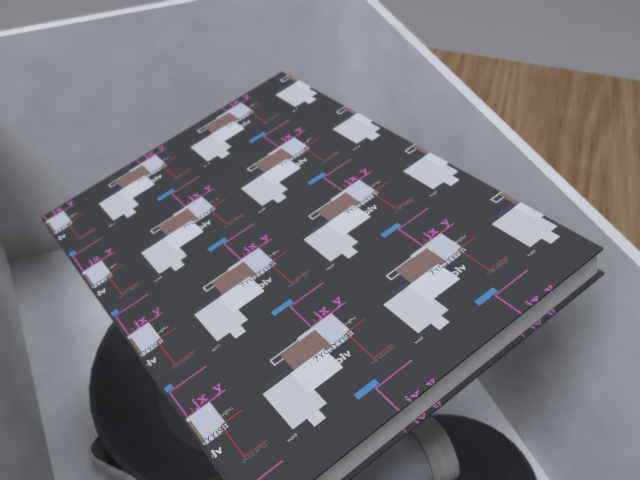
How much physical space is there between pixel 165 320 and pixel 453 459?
144 mm

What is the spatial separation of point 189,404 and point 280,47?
30.3 cm

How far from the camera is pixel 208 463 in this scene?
412 millimetres

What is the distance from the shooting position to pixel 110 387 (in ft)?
1.416

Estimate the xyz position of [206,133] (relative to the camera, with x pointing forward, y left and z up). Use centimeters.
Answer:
(41.3, 6.1, 5.7)

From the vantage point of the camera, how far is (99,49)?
1.524 feet

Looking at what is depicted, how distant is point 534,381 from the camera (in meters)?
0.411

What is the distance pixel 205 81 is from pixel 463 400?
26.1 centimetres

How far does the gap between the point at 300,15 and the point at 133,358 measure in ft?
0.797

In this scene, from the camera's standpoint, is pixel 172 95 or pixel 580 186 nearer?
pixel 172 95

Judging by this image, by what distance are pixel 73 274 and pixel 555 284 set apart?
36.2 centimetres

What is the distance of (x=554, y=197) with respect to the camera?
0.350m

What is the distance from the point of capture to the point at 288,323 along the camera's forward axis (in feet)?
0.969

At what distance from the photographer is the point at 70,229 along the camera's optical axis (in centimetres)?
38.2

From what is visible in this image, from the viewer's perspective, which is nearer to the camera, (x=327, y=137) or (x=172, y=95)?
(x=327, y=137)

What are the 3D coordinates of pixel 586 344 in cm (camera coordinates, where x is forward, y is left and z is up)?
(35.8, -12.3, -4.8)

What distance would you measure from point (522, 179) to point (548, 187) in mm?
20

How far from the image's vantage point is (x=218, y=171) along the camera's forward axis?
384 mm

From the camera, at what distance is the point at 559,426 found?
40.0 centimetres

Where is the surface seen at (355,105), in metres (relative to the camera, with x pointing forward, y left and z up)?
(0.533, -0.024, 0.093)

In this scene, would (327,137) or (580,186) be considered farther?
(580,186)

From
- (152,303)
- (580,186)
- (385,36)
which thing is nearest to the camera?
(152,303)

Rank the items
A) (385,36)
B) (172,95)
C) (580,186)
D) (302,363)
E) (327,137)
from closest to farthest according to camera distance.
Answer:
(302,363) → (327,137) → (385,36) → (172,95) → (580,186)
